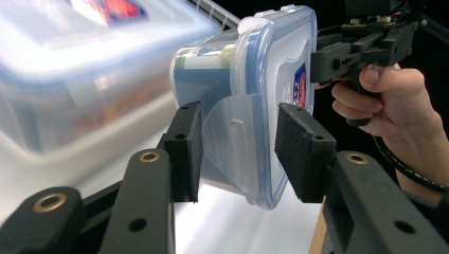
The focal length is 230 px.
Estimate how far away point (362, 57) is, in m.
0.191
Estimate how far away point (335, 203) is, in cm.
7.5
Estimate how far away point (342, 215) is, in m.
0.072
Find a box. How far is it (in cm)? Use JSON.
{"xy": [240, 71], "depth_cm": 10.4}
